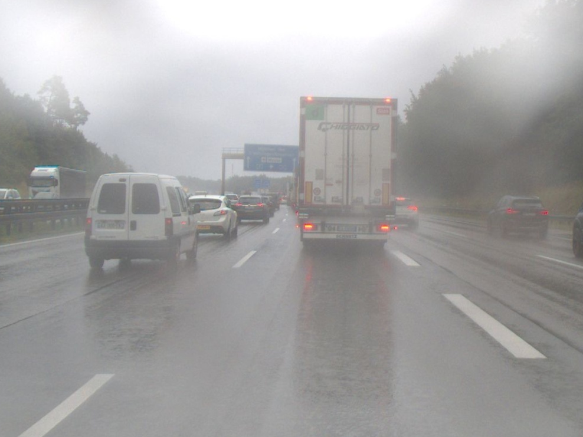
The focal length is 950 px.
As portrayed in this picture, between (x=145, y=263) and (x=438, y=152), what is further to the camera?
(x=438, y=152)

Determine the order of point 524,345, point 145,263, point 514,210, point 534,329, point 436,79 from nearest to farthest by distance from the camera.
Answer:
point 524,345
point 534,329
point 145,263
point 436,79
point 514,210

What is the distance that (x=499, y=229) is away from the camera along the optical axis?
36.5 metres

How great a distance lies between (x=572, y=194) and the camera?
62.5 metres

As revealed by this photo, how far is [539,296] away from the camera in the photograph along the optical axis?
1451 centimetres

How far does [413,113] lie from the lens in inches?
980

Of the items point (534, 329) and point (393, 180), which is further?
point (393, 180)

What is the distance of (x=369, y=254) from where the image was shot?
25146 mm

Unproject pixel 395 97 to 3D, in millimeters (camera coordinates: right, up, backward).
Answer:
(2732, 3047, -24934)

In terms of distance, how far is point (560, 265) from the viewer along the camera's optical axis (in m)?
21.0

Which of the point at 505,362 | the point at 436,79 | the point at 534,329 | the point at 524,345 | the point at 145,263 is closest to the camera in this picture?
the point at 505,362

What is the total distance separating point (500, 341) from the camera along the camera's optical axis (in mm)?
10012

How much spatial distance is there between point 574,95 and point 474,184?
45496 millimetres

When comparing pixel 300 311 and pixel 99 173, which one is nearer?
pixel 99 173

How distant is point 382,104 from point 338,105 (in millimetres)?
1161

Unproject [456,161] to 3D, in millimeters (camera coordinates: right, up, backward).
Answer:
(4342, 1419, -24825)

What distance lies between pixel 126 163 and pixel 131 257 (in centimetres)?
175

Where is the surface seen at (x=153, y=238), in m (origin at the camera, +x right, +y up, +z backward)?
(-2.69, -0.37, -18.90)

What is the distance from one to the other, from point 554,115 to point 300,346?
5605 centimetres

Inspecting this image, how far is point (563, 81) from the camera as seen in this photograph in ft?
255

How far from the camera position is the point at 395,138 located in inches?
983

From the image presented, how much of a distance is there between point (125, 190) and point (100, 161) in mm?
727

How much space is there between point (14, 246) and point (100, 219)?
33.3 ft
